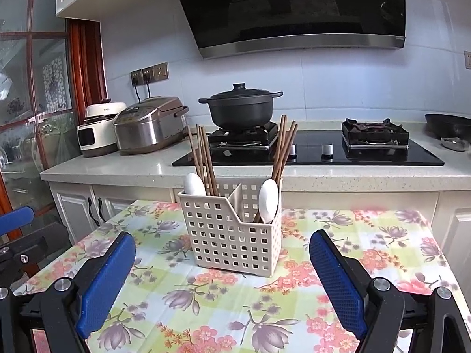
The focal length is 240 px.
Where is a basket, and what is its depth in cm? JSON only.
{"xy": [224, 236], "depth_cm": 36.9}
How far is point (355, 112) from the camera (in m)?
0.94
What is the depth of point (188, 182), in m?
0.37
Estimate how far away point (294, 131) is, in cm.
37.8
